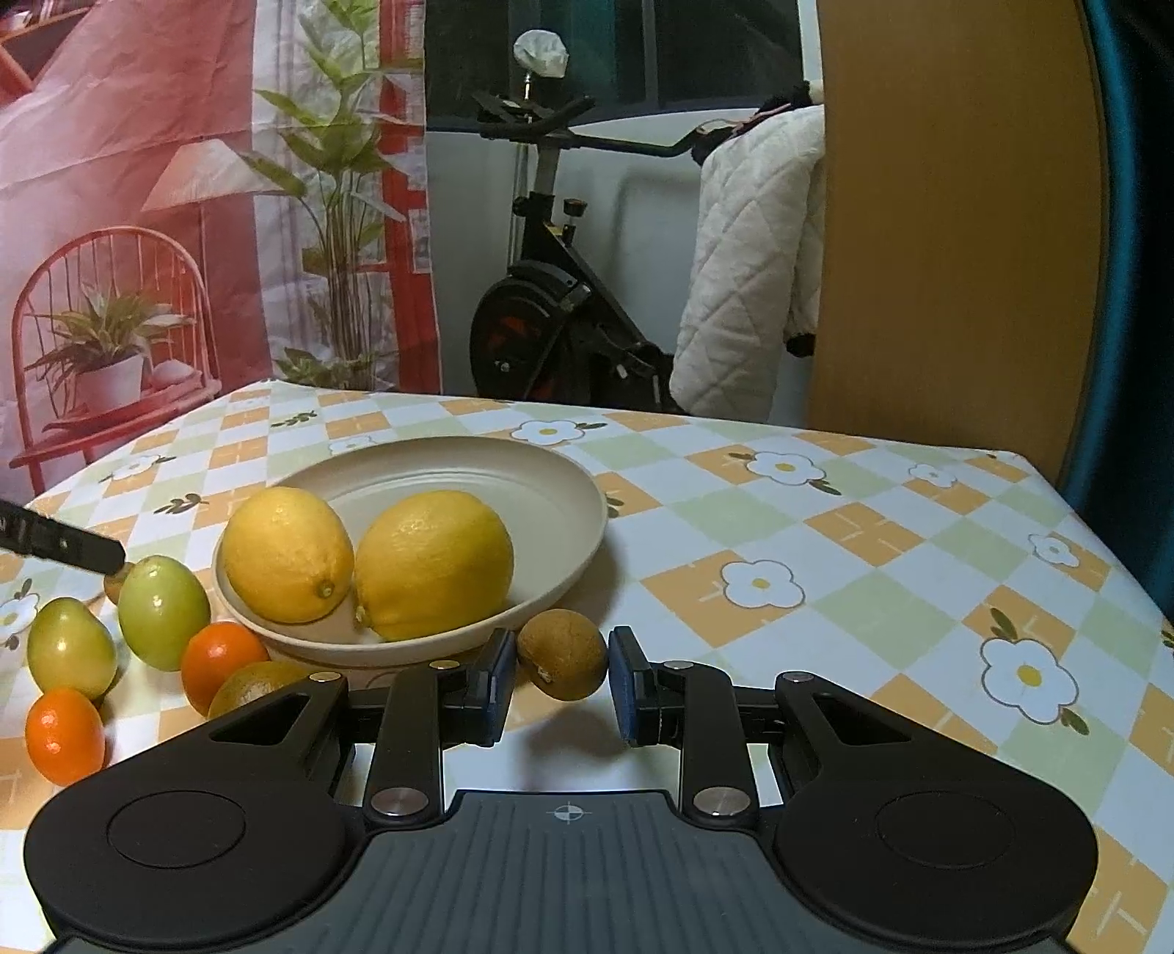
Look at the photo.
Would a 61 mm slot accommodate the small brownish-yellow round fruit at (x=560, y=643) widthwise? Return a boolean.
Answer:
true
